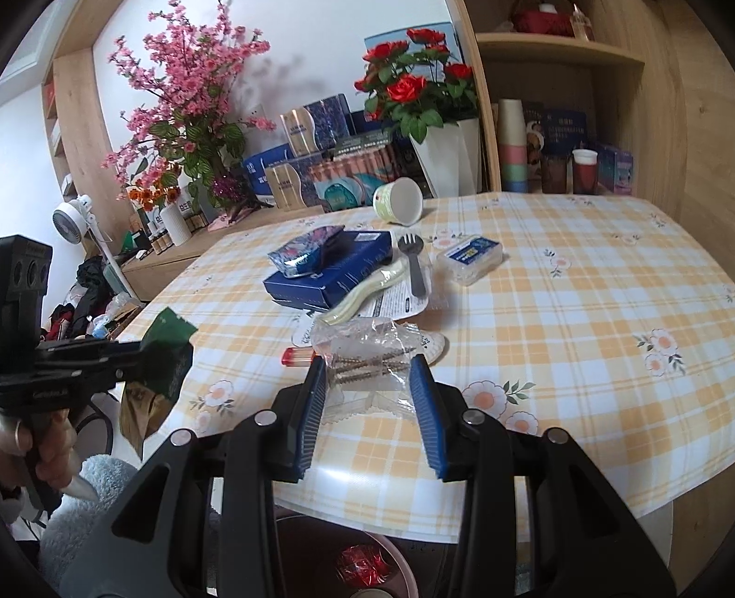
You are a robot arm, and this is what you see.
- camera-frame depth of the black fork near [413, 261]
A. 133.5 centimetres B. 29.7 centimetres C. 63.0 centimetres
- B
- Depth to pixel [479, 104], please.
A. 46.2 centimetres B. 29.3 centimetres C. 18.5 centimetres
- A
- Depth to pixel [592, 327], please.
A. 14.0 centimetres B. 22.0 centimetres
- B
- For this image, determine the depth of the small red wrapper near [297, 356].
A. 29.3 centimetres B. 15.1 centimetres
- A
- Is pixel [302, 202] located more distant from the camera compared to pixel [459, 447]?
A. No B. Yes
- B
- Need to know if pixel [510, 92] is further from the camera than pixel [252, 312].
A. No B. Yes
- B
